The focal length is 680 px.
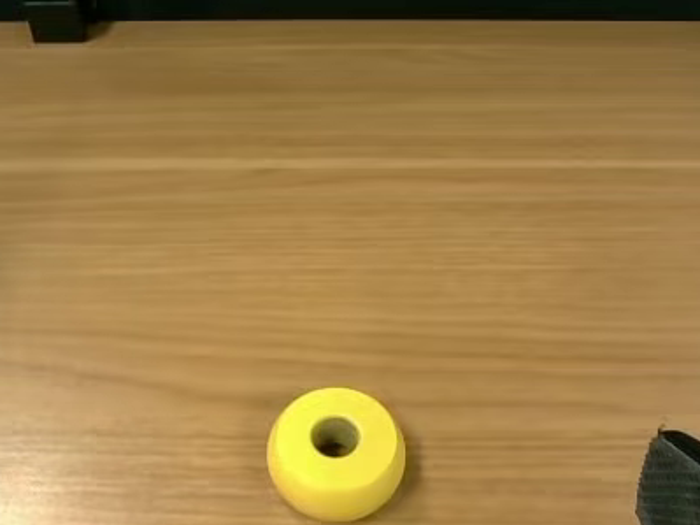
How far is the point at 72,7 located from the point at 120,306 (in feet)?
1.097

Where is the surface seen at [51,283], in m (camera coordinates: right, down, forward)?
(-0.148, 0.011, 0.330)

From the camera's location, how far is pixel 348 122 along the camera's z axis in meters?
0.455

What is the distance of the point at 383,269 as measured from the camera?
1.129 ft

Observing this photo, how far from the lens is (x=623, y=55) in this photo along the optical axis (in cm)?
54.4

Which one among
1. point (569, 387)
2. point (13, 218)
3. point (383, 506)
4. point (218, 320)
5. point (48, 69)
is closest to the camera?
point (383, 506)

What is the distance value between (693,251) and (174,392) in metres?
0.269

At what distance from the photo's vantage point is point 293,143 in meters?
0.434

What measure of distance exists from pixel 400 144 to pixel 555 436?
0.220 m

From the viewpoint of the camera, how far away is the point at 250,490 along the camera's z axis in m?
0.251

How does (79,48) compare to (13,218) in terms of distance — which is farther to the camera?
(79,48)

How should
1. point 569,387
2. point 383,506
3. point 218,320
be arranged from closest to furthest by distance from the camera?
1. point 383,506
2. point 569,387
3. point 218,320

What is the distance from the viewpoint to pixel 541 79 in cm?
50.8

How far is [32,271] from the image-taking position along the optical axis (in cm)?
33.6

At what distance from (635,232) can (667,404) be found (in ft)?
0.378

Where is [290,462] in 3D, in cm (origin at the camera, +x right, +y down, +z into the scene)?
(-2.1, 6.8, 23.7)

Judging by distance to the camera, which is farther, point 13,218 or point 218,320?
point 13,218

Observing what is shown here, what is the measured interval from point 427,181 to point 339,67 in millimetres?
164

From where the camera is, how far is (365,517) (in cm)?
24.5

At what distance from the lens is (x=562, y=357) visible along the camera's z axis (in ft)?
0.998

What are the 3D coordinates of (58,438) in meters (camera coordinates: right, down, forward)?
(-0.114, 0.069, 0.265)

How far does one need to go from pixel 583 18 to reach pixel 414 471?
578 millimetres

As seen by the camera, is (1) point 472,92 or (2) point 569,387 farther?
(1) point 472,92
